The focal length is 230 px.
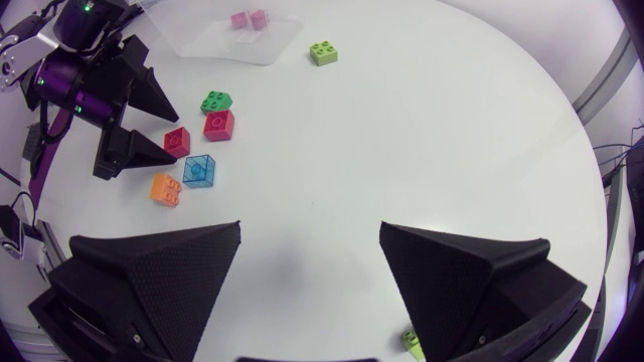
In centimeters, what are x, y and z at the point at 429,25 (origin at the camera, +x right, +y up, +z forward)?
(24.2, 29.9, 36.2)

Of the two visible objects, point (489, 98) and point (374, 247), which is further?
point (489, 98)

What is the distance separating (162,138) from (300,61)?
23.7 cm

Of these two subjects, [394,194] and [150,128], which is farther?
[150,128]

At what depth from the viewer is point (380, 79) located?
296mm

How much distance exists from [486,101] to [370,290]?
325mm

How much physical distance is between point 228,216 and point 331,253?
11.4 centimetres

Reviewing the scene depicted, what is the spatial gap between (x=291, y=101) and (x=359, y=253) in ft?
0.664

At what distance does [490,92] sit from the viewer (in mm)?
284

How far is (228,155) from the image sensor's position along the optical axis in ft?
0.859

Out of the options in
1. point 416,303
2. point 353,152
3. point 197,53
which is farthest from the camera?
point 197,53

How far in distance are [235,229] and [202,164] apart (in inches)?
6.79

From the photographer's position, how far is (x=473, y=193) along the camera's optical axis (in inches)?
8.70

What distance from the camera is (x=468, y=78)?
0.295 meters

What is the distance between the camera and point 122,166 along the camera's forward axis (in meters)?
0.172

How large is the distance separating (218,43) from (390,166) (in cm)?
31.2

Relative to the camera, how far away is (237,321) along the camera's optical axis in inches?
7.28

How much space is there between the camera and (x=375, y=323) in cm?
17.8

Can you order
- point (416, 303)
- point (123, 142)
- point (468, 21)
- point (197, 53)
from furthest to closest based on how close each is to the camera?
point (468, 21), point (197, 53), point (123, 142), point (416, 303)

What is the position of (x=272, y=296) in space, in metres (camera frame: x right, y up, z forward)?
(-0.040, -0.123, 0.196)

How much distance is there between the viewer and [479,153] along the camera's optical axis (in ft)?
0.791

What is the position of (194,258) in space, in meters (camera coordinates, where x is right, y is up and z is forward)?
(-0.039, -0.029, 0.064)
